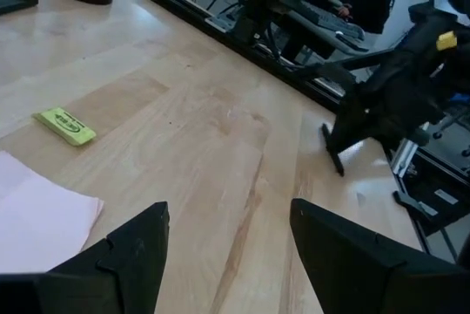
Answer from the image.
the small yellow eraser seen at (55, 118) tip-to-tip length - 4.4 cm
